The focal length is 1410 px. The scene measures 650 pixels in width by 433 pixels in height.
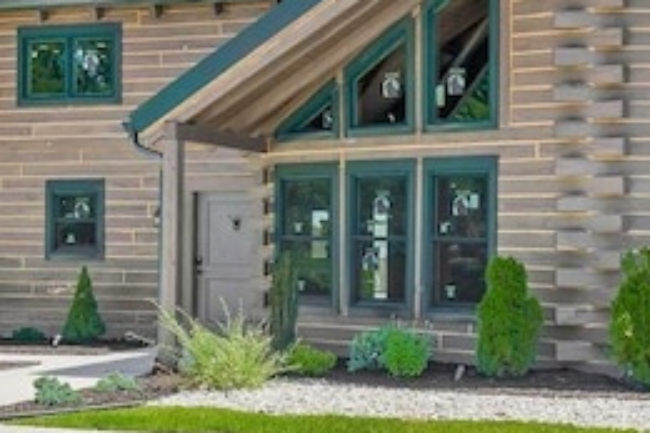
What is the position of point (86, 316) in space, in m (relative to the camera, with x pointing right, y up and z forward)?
(-3.11, -1.30, 18.65)

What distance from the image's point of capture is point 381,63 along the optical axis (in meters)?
14.8

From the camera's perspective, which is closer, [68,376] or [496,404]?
[496,404]

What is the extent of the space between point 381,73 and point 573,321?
3409 mm

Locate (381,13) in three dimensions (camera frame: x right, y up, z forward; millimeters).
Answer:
(591, 2125, 14691)

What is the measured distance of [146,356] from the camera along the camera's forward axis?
1719 centimetres

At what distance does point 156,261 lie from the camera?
18.7 meters

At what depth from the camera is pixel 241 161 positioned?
59.9ft

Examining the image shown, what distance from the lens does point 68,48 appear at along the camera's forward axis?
63.3 ft

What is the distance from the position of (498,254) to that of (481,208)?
1.71 feet

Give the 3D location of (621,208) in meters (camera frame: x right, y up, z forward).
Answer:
(2.80, 0.07, 13.23)

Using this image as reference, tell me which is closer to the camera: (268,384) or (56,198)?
(268,384)

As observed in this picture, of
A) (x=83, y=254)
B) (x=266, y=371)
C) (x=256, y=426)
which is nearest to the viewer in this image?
(x=256, y=426)

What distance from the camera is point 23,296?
64.3 feet

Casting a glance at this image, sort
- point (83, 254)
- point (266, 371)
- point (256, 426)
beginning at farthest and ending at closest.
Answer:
point (83, 254)
point (266, 371)
point (256, 426)

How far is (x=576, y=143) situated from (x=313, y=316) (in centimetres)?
359

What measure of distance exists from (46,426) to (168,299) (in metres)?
2.81

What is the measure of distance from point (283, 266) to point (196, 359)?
6.34 ft

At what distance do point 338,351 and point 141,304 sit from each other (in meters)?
4.72

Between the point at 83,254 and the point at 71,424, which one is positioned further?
the point at 83,254

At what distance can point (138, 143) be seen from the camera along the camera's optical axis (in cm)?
1471

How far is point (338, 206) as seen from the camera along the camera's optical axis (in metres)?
15.0

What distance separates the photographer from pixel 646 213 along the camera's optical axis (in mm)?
13216
